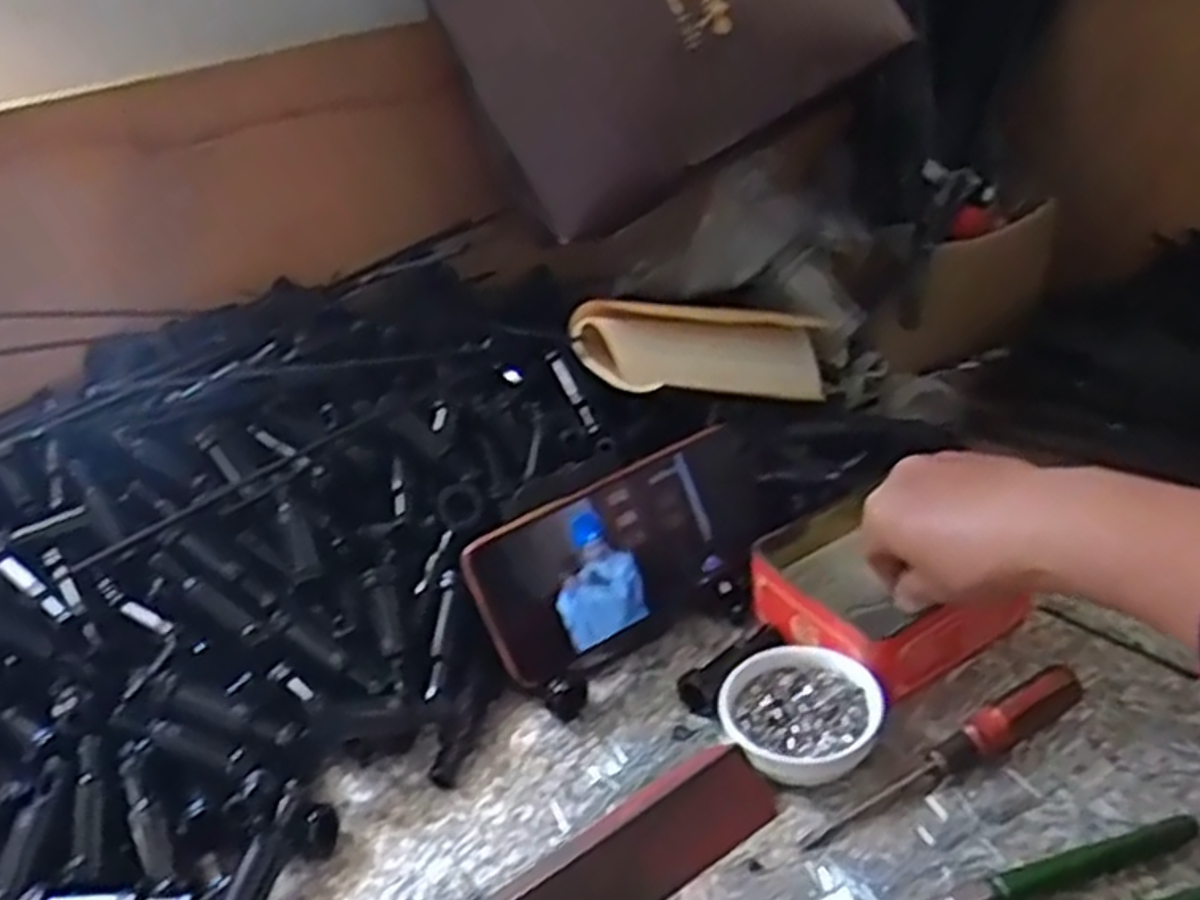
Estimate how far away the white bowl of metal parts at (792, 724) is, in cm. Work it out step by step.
Edges: (717, 714), (887, 714)
Physical size: about 7.9 cm
Size in the image = 887 - 717 = 170 px
Focal length: about 1010 px
Depth = focal length * physical size / size in the image = 1010 * 7.9 / 170 = 46.9 cm
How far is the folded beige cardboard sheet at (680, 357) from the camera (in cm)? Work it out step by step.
Edges: (570, 342), (818, 357)
Physical size: about 16.4 cm
Size in the image = sqrt((818 - 570)^2 + (357 - 342)^2) = 248 px
Depth = focal length * physical size / size in the image = 1010 * 16.4 / 248 = 66.8 cm
